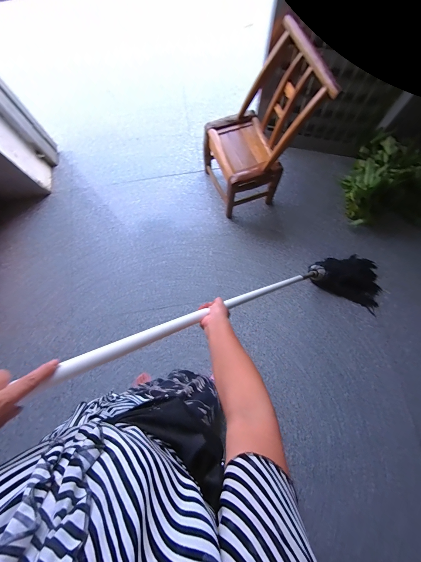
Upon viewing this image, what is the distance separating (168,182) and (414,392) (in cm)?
163.0

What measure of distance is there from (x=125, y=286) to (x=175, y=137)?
93.5 centimetres

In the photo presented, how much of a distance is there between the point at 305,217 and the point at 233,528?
1.304 meters

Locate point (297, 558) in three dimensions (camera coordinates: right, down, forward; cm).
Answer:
(6.1, 19.3, 16.4)

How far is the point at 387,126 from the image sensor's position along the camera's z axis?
1194 millimetres

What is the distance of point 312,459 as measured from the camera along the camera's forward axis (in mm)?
1049

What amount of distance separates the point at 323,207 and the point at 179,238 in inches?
31.29

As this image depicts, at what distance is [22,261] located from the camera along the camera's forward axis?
1263 millimetres

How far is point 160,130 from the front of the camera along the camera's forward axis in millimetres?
1436

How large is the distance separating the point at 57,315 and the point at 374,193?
1.646 meters

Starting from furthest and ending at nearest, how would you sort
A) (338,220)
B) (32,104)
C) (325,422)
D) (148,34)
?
(148,34) > (32,104) > (338,220) > (325,422)

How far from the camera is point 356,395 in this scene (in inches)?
43.69

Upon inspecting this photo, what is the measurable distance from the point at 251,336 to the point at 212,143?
3.122 feet

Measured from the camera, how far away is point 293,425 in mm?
1091

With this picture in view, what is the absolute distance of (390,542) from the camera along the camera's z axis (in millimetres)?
1007

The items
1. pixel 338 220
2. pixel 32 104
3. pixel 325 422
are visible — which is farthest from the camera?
pixel 32 104

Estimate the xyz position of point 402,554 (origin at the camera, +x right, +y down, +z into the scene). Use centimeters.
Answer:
(81.7, 115.9, 100.0)

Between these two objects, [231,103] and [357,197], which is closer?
[357,197]

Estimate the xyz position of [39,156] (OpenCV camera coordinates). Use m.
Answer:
(-0.935, -0.677, 1.284)

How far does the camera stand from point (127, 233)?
1307 mm

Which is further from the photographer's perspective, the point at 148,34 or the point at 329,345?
the point at 148,34

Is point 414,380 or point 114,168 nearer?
point 414,380

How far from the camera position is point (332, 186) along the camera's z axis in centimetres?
127.4
